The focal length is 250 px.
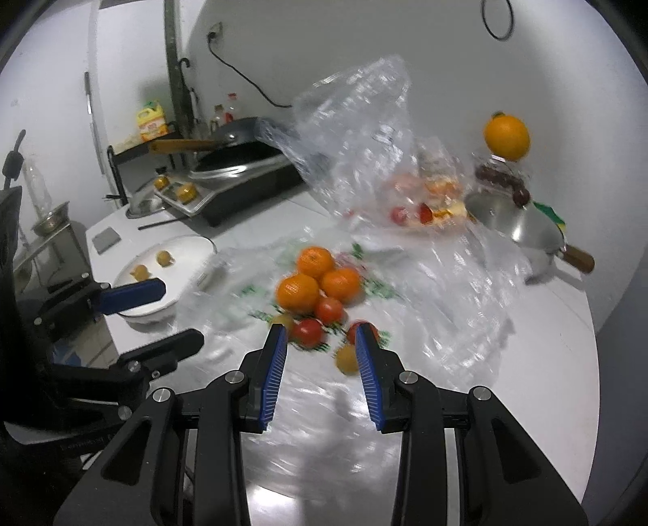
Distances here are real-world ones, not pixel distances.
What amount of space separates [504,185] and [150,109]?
54.99 inches

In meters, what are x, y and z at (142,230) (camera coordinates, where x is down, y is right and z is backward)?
(-0.086, -0.439, -0.497)

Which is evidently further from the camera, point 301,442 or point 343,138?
point 343,138

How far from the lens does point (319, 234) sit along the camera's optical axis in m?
0.32

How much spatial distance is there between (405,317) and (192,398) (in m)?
0.21

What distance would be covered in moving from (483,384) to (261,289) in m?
0.26

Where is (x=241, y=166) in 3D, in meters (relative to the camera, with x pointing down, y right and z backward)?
(-0.196, -0.158, -0.452)

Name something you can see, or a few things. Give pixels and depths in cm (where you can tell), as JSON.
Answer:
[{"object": "small yellow fruit", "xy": [346, 358], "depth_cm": 19.3}, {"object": "red tomato", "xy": [309, 332], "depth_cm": 21.7}, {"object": "white table", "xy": [527, 405]}]

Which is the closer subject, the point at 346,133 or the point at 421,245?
the point at 421,245

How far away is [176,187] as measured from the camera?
0.47 metres

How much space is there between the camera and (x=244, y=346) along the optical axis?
0.23 m

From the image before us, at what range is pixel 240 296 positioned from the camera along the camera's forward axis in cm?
28.4

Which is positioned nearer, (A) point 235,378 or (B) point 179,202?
(A) point 235,378

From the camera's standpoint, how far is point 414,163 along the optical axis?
336 millimetres

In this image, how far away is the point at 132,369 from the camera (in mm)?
87

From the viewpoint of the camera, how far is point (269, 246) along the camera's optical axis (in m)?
0.32

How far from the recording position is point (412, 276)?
24.4 cm

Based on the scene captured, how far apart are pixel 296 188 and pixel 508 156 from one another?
0.47m
